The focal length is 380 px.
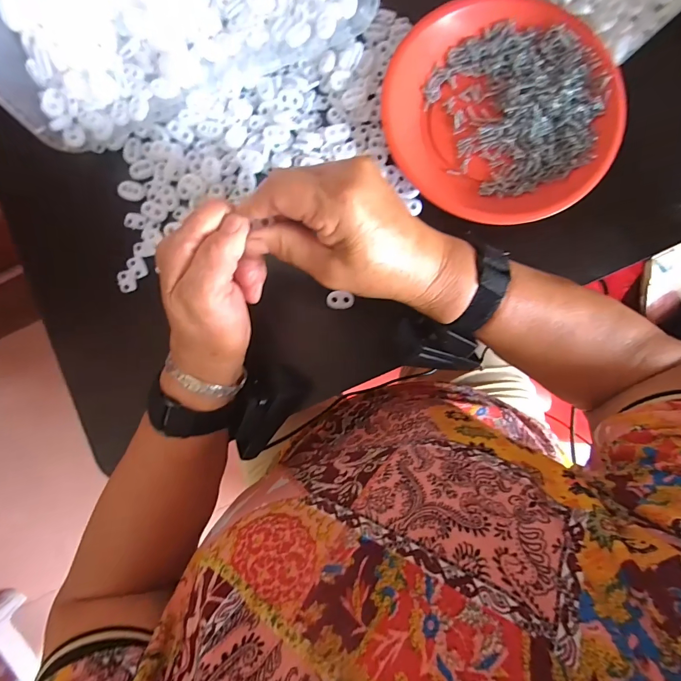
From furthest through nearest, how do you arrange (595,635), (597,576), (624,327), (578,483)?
(624,327) → (578,483) → (597,576) → (595,635)

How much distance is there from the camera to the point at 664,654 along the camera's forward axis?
14.2 centimetres

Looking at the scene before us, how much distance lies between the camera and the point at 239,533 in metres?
0.252

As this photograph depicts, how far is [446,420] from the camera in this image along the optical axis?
29.7 cm

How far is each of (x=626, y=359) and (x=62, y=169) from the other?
49.5 cm

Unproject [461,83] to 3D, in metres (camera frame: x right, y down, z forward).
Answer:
(0.108, -0.229, 0.328)

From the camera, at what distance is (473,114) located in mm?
327

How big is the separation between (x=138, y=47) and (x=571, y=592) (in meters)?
0.469

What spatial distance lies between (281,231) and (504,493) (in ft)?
0.651

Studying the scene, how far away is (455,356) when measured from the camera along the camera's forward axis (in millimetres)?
280

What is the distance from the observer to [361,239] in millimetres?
208

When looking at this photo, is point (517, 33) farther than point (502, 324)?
Yes

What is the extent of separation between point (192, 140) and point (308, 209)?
0.210m

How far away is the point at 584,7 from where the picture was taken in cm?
30.5

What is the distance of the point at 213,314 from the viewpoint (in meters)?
0.224

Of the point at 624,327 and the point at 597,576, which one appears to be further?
the point at 624,327

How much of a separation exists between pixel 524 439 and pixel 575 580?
0.232 m

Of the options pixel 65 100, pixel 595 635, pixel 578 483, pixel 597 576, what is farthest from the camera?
pixel 65 100

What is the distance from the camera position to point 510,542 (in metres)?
0.193

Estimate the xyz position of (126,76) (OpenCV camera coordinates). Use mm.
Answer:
(-182, -226, 326)

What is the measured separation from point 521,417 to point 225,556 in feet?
1.041

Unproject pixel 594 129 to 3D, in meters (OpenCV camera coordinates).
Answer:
(0.212, -0.177, 0.305)

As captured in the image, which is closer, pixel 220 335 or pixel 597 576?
pixel 597 576
